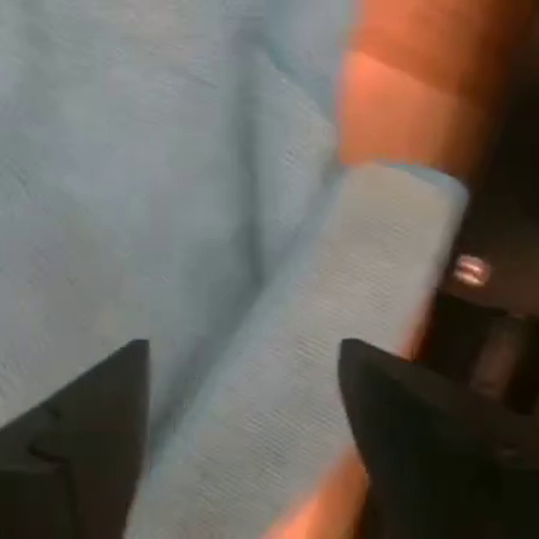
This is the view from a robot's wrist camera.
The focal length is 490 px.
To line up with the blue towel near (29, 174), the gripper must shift left.
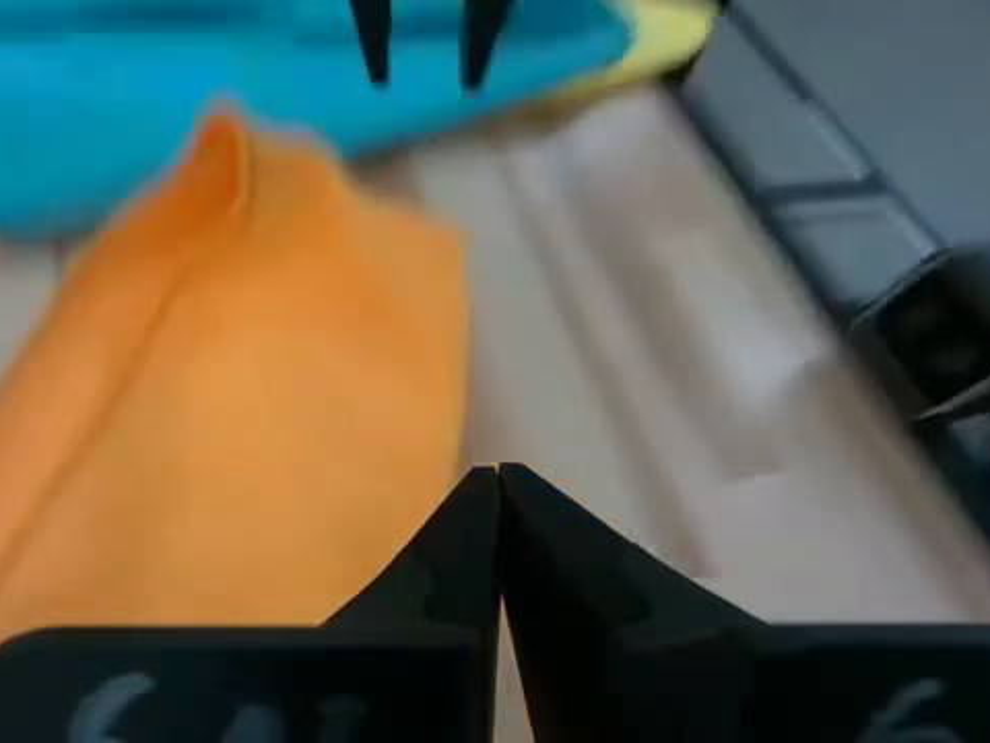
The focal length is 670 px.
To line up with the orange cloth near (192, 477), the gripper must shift left.
